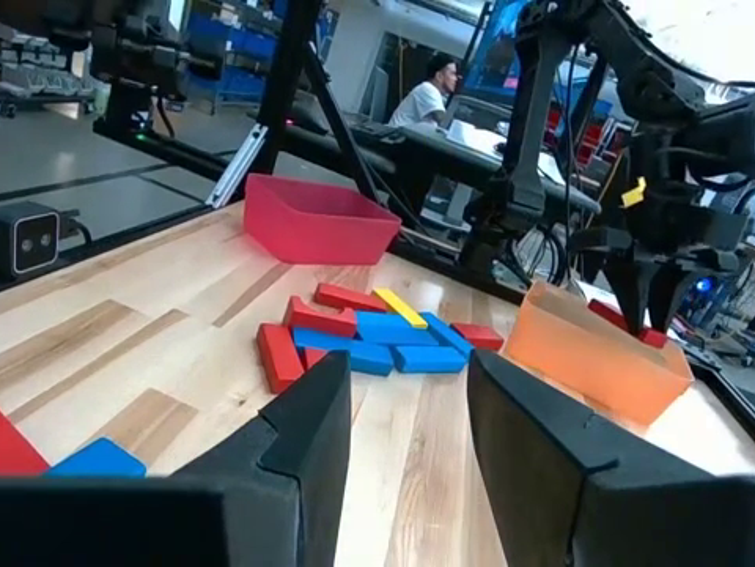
**Question:** Should the blue block at (101, 459) go left or right, in this view, to end up in line with the gripper?
**Answer:** right

**Question:** In which vertical direction, as seen in the image, should the gripper move to get closer to the blue block at (101, 459)?
**Answer:** down

